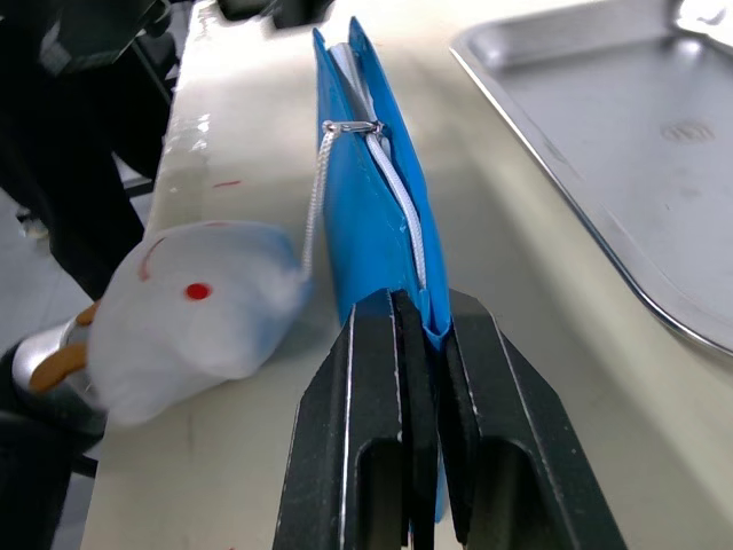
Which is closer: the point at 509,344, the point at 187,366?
point at 509,344

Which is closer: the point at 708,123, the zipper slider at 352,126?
zipper slider at 352,126

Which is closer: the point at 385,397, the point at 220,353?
point at 385,397

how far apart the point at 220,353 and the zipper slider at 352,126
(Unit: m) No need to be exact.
0.08

